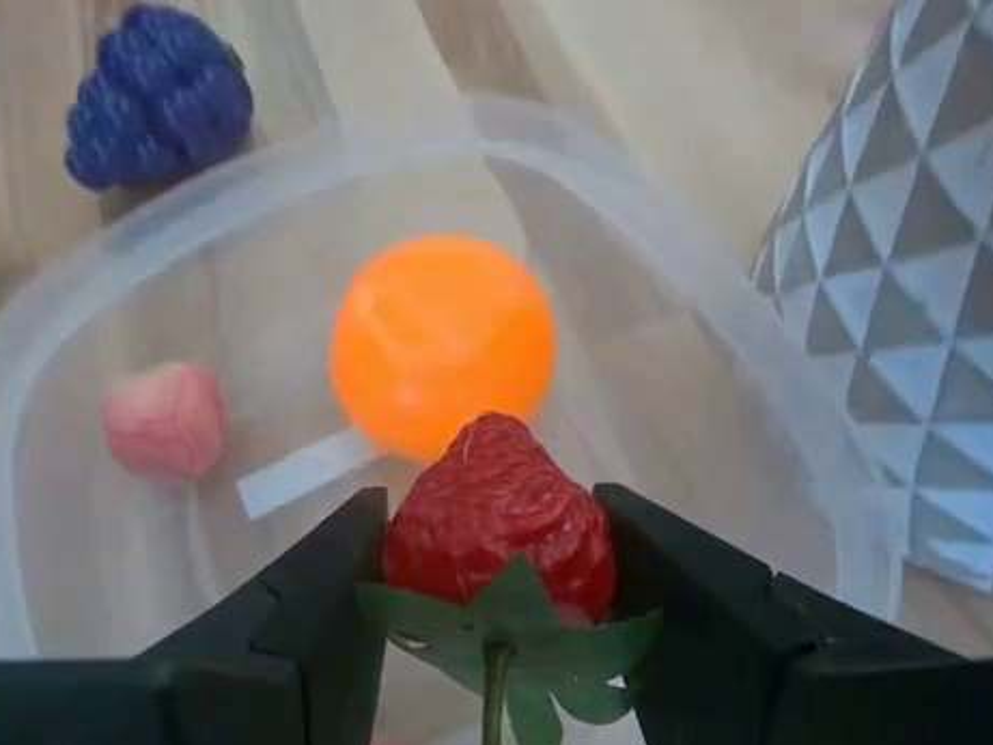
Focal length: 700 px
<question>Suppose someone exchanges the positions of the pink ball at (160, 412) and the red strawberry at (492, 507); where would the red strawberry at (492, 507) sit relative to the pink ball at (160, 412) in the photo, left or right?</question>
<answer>Left</answer>
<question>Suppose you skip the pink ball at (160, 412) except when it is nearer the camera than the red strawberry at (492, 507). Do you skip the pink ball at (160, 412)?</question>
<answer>Yes</answer>
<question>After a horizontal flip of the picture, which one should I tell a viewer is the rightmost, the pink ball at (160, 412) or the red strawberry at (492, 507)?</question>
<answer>The pink ball</answer>
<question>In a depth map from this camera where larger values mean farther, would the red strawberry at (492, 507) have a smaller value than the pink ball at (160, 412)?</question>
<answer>Yes</answer>
